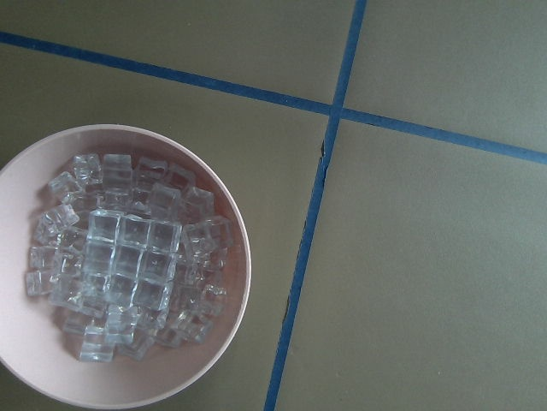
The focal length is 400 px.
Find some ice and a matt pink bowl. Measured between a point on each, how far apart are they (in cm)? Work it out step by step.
Ice: pixel (63, 184), depth ≈ 32.2 cm
Matt pink bowl: pixel (32, 351), depth ≈ 30.5 cm
Offset across the image ≈ 13.1 cm
Depth offset = 32.2 − 30.5 = 1.7 cm
Straight-line distance = √(offset across the image² + depth offset²) = √(13.1² + 1.7²) = 13.2 cm
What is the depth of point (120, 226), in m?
0.317
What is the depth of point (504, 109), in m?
0.376
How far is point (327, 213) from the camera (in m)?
0.376
